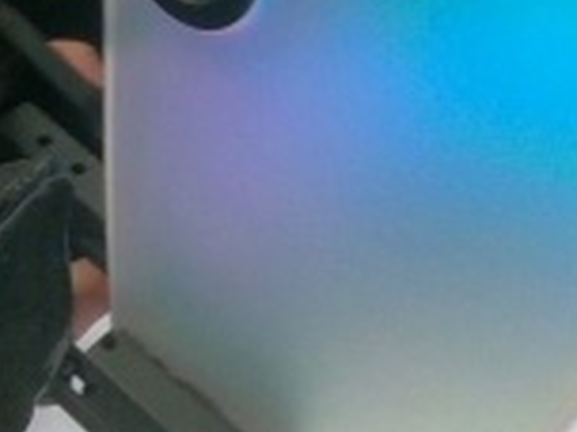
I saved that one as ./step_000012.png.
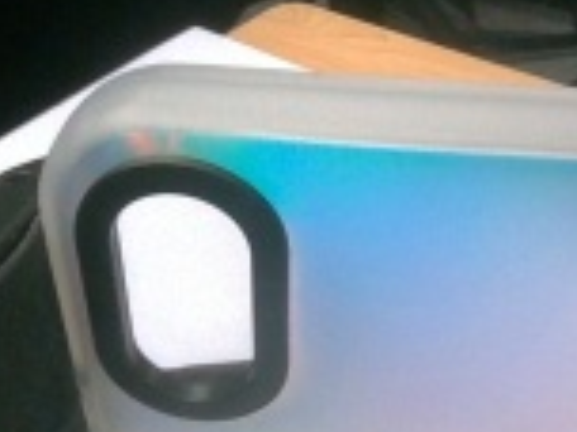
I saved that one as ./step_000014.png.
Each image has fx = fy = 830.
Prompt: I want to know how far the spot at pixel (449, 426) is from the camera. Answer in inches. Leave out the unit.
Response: 3.1

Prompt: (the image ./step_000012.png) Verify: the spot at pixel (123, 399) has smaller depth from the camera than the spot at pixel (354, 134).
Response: no

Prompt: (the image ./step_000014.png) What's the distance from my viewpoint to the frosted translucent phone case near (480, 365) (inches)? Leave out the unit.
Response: 2.9

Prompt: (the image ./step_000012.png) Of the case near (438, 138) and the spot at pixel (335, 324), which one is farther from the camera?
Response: spot at pixel (335, 324)

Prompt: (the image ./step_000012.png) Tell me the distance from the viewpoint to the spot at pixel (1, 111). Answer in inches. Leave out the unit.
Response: 7.2

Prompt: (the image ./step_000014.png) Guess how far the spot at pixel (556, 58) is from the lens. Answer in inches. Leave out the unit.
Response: 63.7

